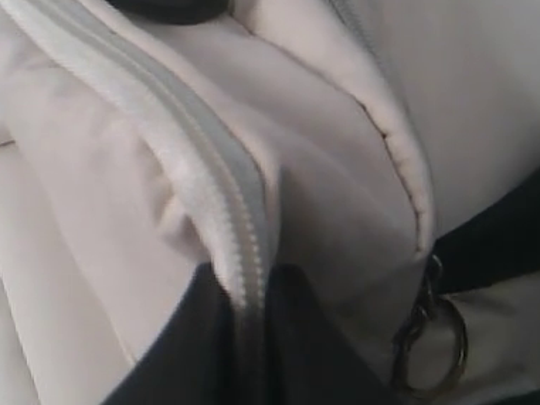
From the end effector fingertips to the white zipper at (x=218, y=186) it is 3 cm.
